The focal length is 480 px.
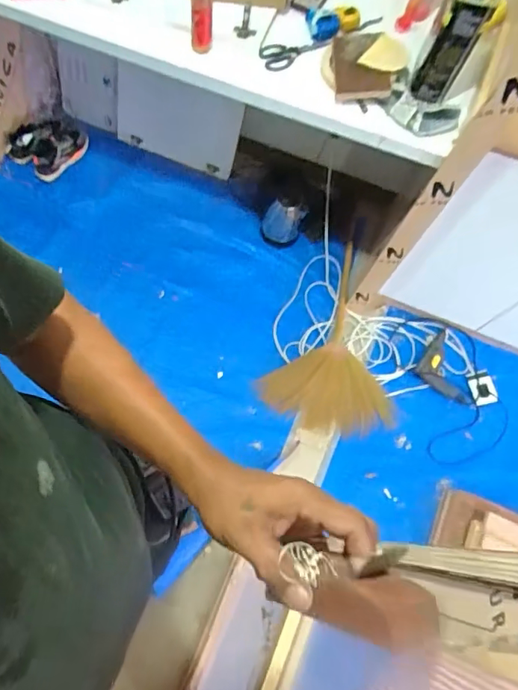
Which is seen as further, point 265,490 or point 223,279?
point 223,279

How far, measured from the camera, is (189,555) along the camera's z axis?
152.6cm

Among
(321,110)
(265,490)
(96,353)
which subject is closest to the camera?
(265,490)

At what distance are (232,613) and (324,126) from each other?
1.452 m

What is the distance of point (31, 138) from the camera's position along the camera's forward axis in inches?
80.58

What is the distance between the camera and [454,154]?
1.266 meters

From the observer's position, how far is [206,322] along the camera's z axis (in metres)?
2.011

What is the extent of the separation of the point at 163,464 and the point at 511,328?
5.941 ft

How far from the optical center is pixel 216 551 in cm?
165.9

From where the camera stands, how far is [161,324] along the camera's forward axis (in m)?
1.990

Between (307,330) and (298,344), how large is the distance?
0.237 feet

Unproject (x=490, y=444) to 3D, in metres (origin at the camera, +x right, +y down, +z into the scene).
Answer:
(0.827, 0.373, 1.918)

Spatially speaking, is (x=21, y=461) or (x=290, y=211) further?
(x=290, y=211)

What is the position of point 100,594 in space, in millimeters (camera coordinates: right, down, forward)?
(-120, 189, 342)

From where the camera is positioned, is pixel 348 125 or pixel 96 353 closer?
pixel 96 353

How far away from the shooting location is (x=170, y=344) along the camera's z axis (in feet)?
6.485

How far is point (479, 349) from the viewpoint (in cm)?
206.6

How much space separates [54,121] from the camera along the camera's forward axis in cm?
211.2

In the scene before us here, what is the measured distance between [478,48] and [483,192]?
35.0cm

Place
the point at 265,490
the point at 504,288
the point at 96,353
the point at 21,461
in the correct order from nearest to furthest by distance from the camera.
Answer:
the point at 21,461, the point at 265,490, the point at 96,353, the point at 504,288

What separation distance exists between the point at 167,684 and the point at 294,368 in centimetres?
116.0

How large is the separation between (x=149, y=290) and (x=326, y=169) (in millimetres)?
912

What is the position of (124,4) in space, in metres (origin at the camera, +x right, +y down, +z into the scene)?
(-0.385, -0.956, 1.359)
